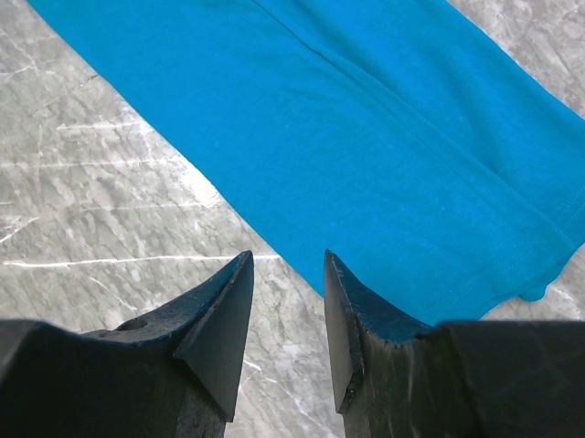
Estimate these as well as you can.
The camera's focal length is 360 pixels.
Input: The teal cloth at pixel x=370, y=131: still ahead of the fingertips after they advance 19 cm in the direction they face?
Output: no
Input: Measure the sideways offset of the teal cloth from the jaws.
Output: right 5.3 cm
